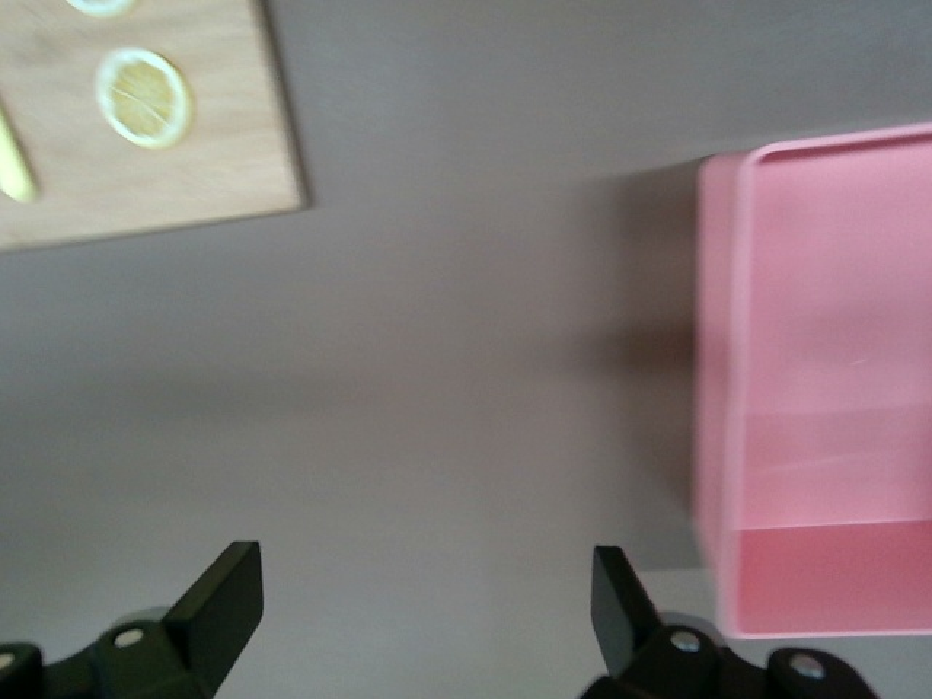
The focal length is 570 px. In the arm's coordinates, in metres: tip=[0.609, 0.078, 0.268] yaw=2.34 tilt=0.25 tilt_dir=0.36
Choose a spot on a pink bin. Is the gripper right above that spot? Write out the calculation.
Pink bin: pixel (813, 415)
Spot straight below the gripper: (486, 311)
Offset right in the image ≈ 0.247 m
Offset up in the image ≈ -0.078 m
Image right, in the arm's axes = (cos(yaw), sin(yaw)) = (cos(2.34), sin(2.34)) = (-0.696, 0.718)
Image up, in the arm's axes = (-sin(yaw), cos(yaw)) = (-0.718, -0.696)
Move = offset right × image right + offset up × image up = 0.247 × (-0.696, 0.718) + (-0.078) × (-0.718, -0.696) = (-0.116, 0.232) m
New position = tip + move = (0.609, 0.078) + (-0.116, 0.232) = (0.493, 0.310) m
Length of the move = √((-0.116)² + 0.232²) = 0.259 m
Lined up (within 0.02 m)? 0.259 ≥ 0.02, so no
